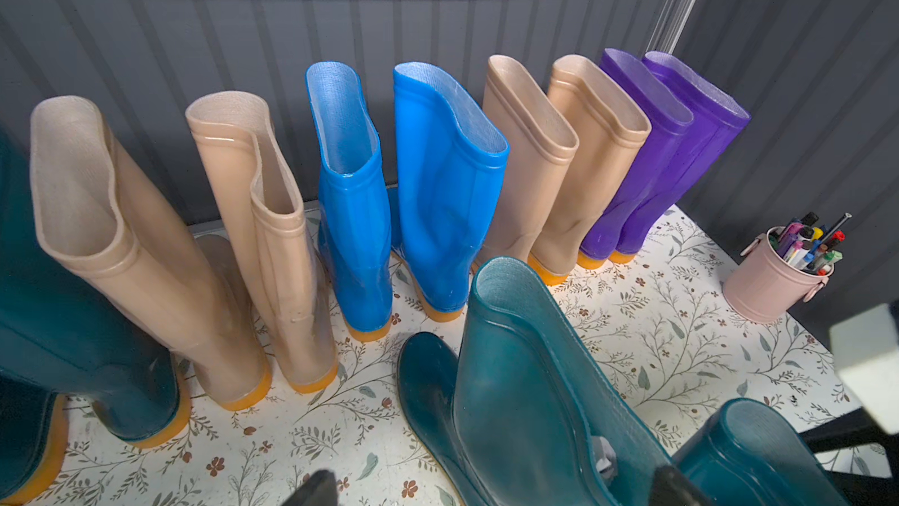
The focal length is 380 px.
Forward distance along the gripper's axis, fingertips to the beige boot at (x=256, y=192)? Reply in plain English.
Along where the gripper points, the separation between its tips and the beige boot at (x=256, y=192) is 185 millimeters.

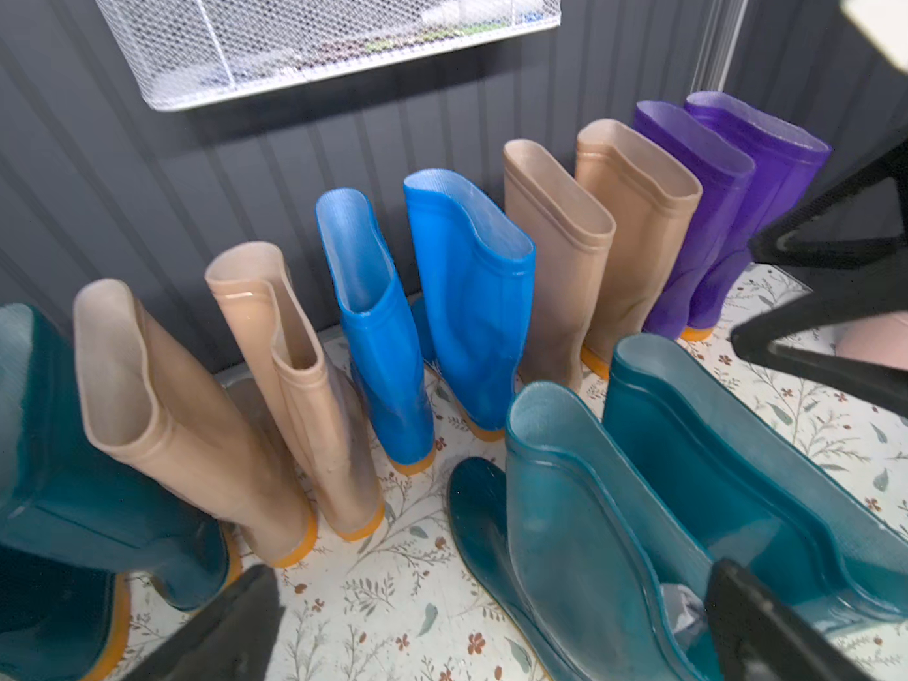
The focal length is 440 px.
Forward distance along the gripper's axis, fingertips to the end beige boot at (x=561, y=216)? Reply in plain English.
Along where the gripper points, the separation between its tips and the end beige boot at (x=561, y=216) is 311 millimeters.

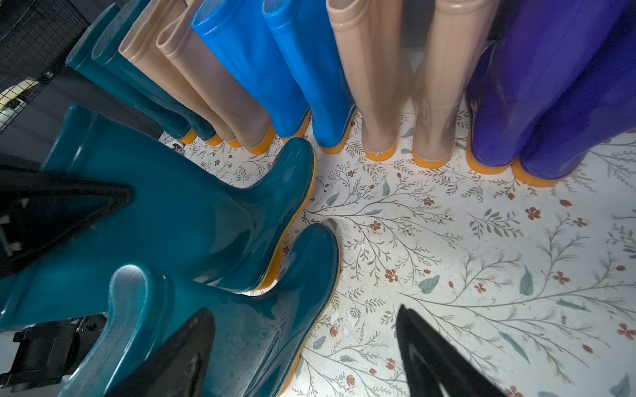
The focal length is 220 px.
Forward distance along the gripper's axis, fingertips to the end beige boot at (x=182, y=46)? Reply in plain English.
Along where the gripper points, the separation between its tips and the end beige boot at (x=182, y=46) is 291 millimeters.

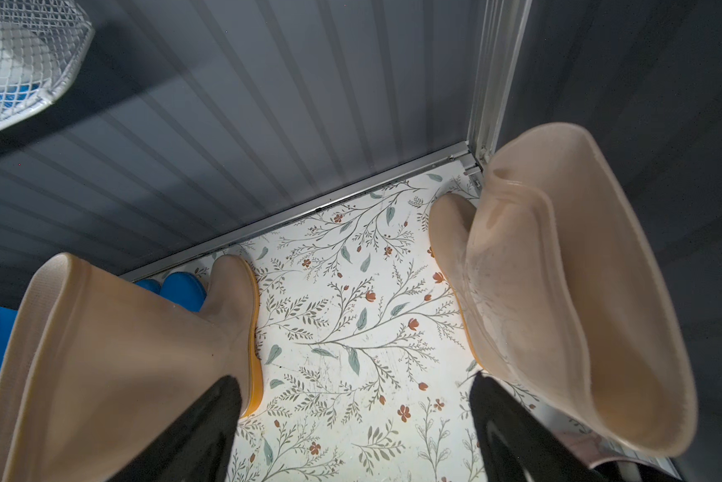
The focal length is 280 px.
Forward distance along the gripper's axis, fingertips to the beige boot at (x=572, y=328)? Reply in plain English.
Along where the gripper points, the separation between its tips and the beige boot at (x=572, y=328) is 41 millimeters.

